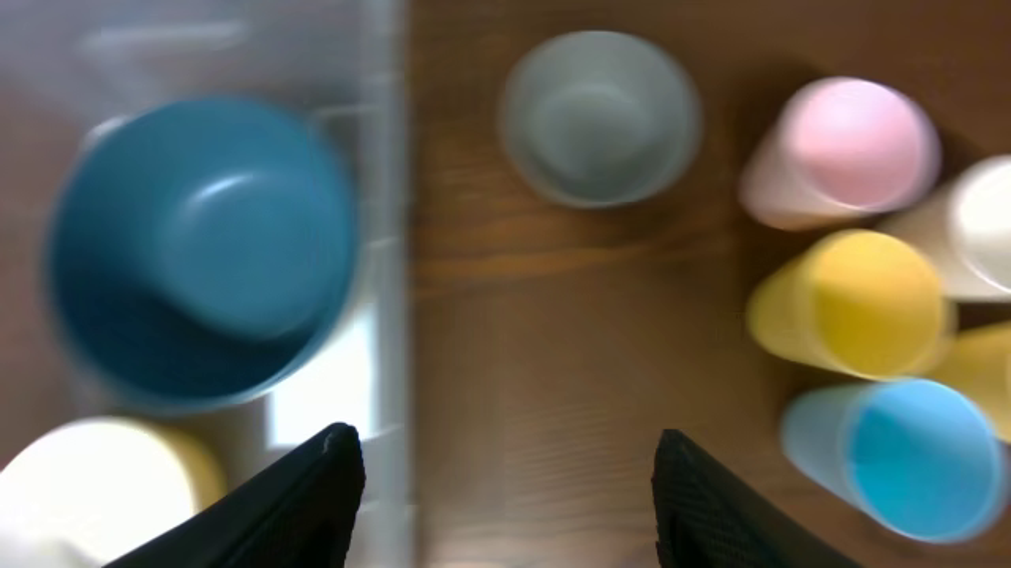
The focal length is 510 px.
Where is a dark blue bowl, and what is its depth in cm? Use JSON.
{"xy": [206, 237], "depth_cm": 33.2}
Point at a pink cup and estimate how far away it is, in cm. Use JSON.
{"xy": [844, 160], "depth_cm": 32.8}
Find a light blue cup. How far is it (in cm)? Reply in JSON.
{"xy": [893, 442], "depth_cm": 30.3}
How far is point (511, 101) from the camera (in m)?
0.334
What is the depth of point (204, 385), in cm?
27.4
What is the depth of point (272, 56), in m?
0.309
